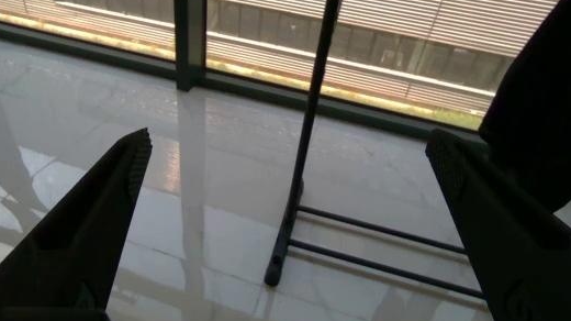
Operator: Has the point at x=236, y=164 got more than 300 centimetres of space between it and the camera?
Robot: No.
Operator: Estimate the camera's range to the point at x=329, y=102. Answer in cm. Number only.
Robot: 151.3
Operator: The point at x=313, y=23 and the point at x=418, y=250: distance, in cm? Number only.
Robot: 90.9
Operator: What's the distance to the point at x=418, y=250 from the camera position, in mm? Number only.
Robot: 1130
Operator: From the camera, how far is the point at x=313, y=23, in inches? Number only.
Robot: 55.5
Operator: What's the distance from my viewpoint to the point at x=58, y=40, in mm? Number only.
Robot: 1603
